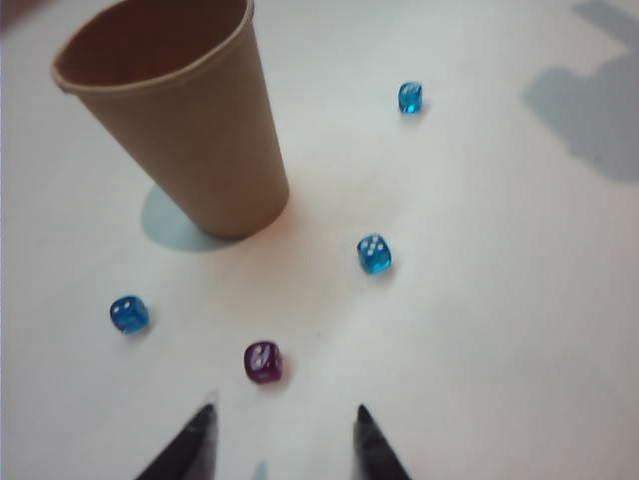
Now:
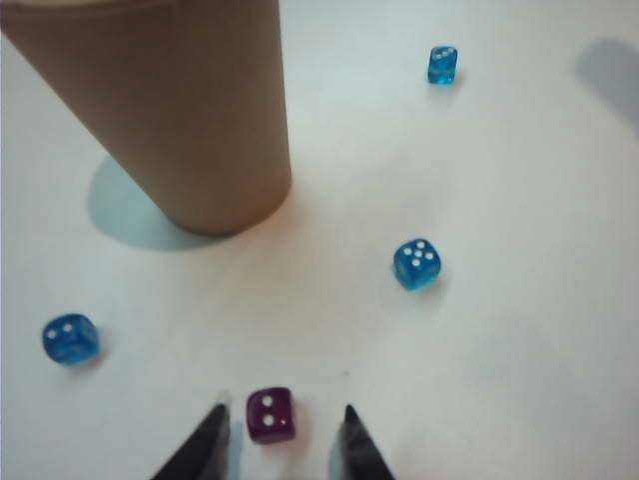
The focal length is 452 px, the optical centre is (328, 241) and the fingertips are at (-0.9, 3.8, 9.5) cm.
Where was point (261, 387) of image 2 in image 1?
[256, 341]
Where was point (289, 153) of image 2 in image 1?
[284, 172]
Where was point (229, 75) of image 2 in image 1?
[225, 124]
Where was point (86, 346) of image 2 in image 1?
[139, 319]
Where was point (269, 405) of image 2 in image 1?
[259, 353]
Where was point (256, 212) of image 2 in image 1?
[260, 219]
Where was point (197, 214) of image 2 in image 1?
[216, 222]
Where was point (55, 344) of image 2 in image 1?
[118, 317]
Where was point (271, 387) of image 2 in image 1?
[263, 341]
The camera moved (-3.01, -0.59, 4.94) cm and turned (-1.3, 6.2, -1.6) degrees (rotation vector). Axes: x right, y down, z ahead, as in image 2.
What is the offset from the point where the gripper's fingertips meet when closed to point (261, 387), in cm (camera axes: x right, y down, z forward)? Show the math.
Same point in image 1: (256, 341)
Lens distortion: small
Without the rotation = (256, 341) rotated by (1.3, -6.2, 1.6) degrees = (203, 330)
Parallax in x = 203 - 261 = -58 px
Pixels from centre = 203 - 328 = -125 px
Depth = (focal length * move right - pixels from centre * move ahead) / parallax = (452 * (-3.01) - (-125) * 4.94) / (-58) = (-1360.52 - (-617.5)) / (-58) = -743.02 / (-58) = 12.8 cm
Right of the camera = (x - centre x) * depth / focal length = (261 - 328) * 12.8 / 452 = -1.9 cm
Down from the camera = (y - centre y) * depth / focal length = (387 - 241) * 12.8 / 452 = 4.1 cm
From the fingertips = (right, down, depth) - fingertips = (-1.9, 4.1, 12.8) - (-0.9, 3.8, 9.5) = (-1.0, 0.3, 3.3) cm
Between the fingers? no
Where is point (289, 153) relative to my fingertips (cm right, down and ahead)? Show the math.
Same point in image 1: (284, 172)
Lens distortion: small
Without the rotation = (284, 172) rotated by (1.3, -6.2, 1.6) degrees = (236, 158)
Parallax in x = 236 - 289 = -53 px
Pixels from centre = 236 - 328 = -92 px
Depth = (focal length * move right - pixels from centre * move ahead) / parallax = (452 * (-3.01) - (-92) * 4.94) / (-53) = (-1360.52 - (-454.48)) / (-53) = -906.04 / (-53) = 17.1 cm
Right of the camera = (x - centre x) * depth / focal length = (289 - 328) * 17.1 / 452 = -1.5 cm
Down from the camera = (y - centre y) * depth / focal length = (153 - 241) * 17.1 / 452 = -3.3 cm
From the fingertips = (right, down, depth) - fingertips = (-1.5, -3.3, 17.1) - (-0.9, 3.8, 9.5) = (-0.6, -7.1, 7.6) cm
Between the fingers? no
